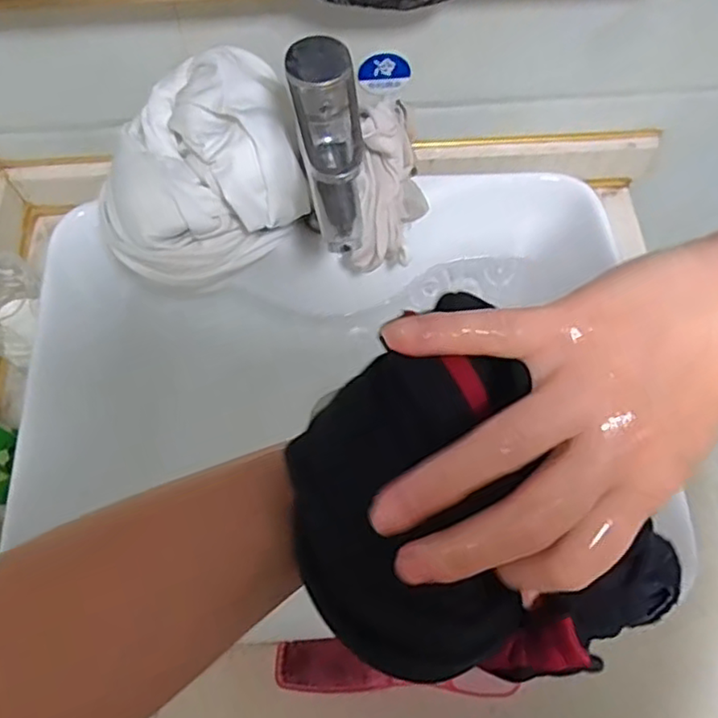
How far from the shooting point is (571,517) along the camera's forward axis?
19.6 centimetres

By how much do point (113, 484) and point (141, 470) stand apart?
0.03 m

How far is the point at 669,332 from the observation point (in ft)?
0.68

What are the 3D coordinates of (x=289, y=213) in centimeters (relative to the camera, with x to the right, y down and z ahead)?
(-5.4, -11.2, 49.8)

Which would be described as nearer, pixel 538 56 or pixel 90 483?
pixel 90 483

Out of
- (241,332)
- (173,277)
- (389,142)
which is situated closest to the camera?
(389,142)

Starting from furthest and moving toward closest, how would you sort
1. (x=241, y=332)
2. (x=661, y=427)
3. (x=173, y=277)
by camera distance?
(x=241, y=332), (x=173, y=277), (x=661, y=427)

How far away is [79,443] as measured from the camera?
501 mm

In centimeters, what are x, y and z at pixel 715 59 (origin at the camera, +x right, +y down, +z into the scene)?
(41.4, -34.7, 74.8)

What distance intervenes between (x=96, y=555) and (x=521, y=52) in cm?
57.7

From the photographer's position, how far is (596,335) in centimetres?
20.5

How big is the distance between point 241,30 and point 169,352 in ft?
0.93

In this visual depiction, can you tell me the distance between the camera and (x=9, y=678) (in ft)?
0.64

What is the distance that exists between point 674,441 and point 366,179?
337 millimetres

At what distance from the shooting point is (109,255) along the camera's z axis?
1.779 feet

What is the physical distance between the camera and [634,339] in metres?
0.20

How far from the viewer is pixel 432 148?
68.2cm

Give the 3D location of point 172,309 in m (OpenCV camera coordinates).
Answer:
(-0.164, -0.043, 0.567)

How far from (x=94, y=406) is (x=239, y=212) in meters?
0.19

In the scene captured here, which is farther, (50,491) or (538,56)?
(538,56)

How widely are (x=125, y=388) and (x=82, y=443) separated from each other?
0.06 metres

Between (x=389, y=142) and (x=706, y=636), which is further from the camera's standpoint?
(x=706, y=636)

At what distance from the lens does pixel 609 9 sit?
558 millimetres
